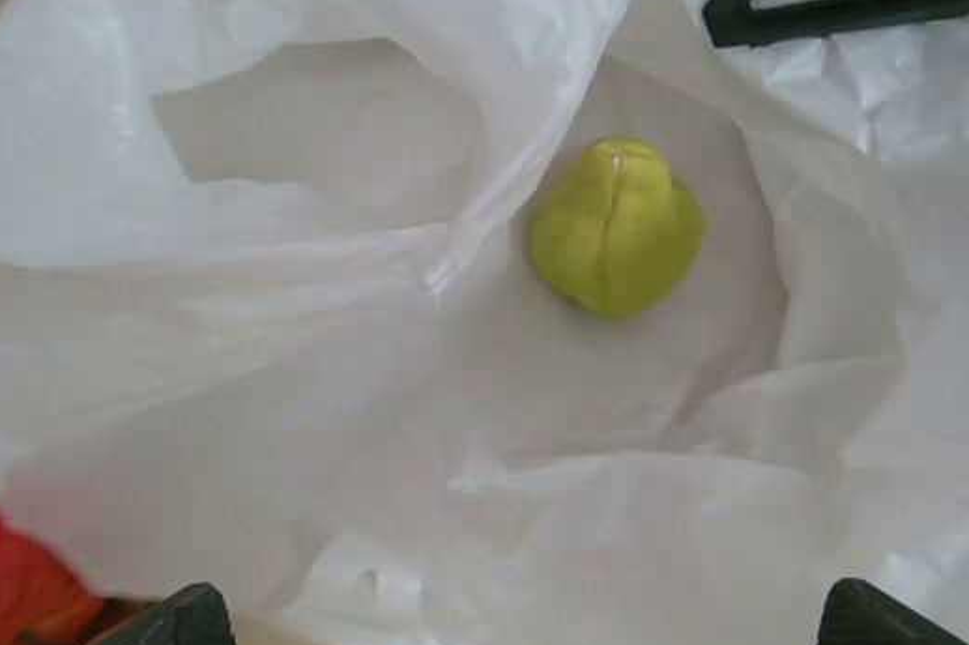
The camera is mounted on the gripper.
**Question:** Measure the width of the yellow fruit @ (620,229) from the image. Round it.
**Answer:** Around 7 cm.

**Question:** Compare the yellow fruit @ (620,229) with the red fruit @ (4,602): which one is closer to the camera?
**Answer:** The red fruit.

